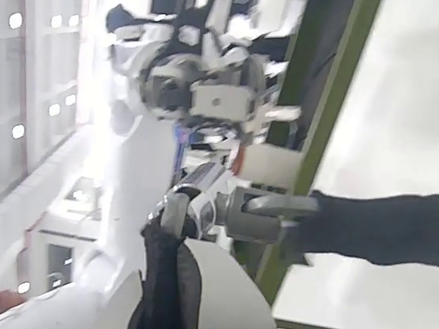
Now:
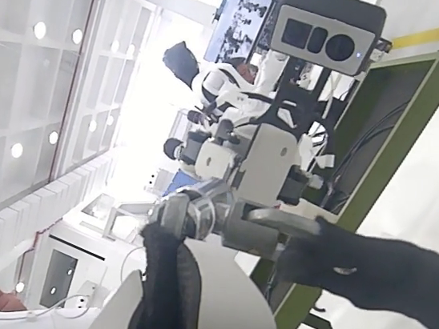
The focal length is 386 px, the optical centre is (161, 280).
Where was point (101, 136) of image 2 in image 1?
[65, 118]
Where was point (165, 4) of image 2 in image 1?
out of view
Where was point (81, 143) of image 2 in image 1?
[47, 130]
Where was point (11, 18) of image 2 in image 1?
out of view
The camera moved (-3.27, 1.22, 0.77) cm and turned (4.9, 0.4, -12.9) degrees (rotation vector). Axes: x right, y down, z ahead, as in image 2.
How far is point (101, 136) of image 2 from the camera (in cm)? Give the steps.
Same point in image 1: (65, 118)
Lens distortion: small
Corrected for the turn = (65, 118) rotated by (-4.9, -0.4, 12.9) degrees = (99, 138)
Shift in x = 99 - 101 = -2 px, too small to triangulate
Depth ≈ 611.9 cm
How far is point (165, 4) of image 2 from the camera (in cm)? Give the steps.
Same point in image 1: out of view, so can't triangulate
Depth ≈ 524.1 cm
